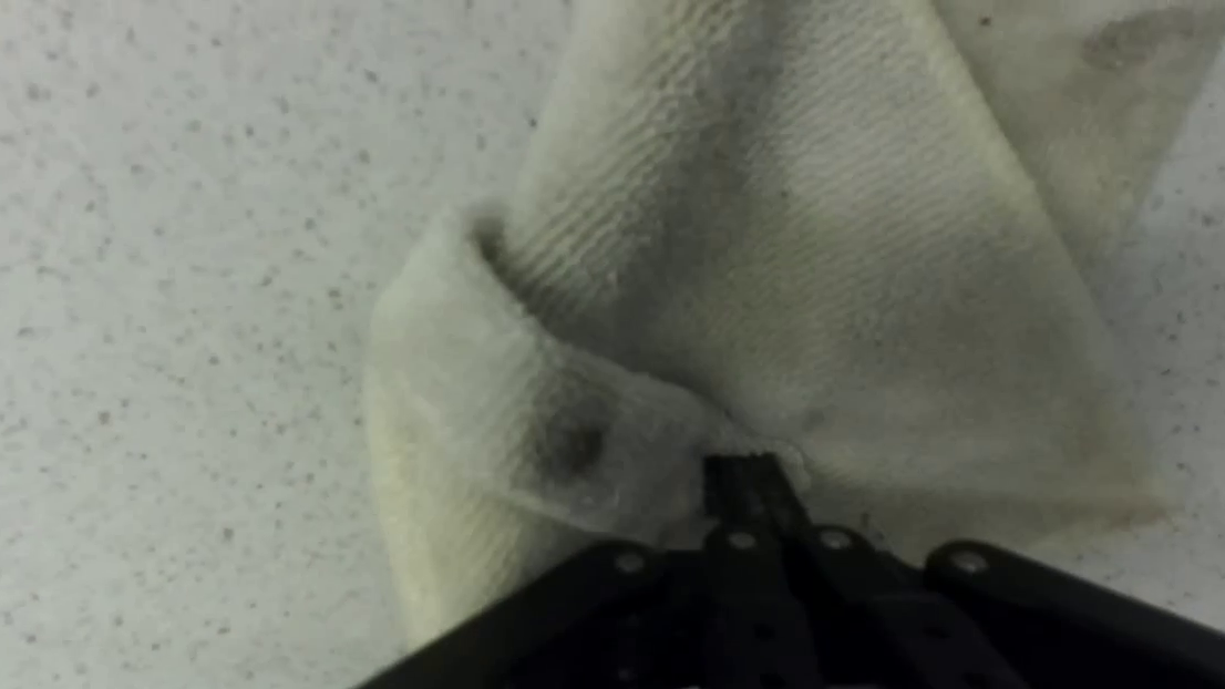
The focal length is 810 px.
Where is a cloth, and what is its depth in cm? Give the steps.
Position in the image: (835, 175)
Edge pixels: (372, 321), (1100, 321)
Size in pixels = 1100 - 372 = 728 px
True size ~ 14.4 cm
Distance = focal length * true size / size in pixels = 810 * 14.4 / 728 = 16.0 cm
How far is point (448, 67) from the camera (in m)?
0.136
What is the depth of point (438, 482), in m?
0.152
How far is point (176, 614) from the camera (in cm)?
18.5
